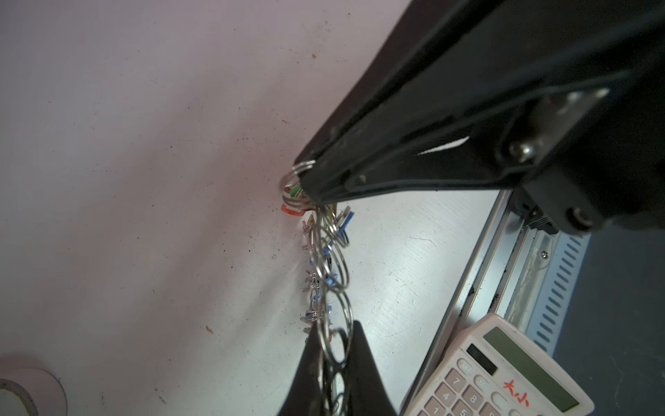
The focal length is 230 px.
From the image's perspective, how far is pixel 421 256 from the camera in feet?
0.95

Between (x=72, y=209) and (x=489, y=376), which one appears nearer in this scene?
(x=489, y=376)

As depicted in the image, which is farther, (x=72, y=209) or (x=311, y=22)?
(x=311, y=22)

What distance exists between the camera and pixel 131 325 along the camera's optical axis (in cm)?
24.0

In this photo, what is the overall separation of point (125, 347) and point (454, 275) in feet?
1.21

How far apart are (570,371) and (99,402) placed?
0.51 m

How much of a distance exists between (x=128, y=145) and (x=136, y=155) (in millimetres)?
17

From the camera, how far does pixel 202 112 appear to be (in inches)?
11.96

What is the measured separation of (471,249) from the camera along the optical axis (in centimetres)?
29.9

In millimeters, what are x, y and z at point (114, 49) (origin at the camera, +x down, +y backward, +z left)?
(-195, -312, 296)

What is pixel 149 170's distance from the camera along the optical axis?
0.915 feet

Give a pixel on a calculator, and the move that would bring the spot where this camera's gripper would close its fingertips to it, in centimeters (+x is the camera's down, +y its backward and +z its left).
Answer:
(504, 374), offset (11.2, -14.4, -17.4)

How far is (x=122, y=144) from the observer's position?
0.28 metres

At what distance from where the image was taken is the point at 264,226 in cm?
27.8

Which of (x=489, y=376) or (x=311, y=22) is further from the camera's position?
(x=311, y=22)

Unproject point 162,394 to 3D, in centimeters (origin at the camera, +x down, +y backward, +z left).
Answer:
(17.5, -22.9, 17.0)

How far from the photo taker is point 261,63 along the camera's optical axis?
331 mm

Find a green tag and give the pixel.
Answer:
(295, 191)

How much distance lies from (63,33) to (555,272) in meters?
0.71
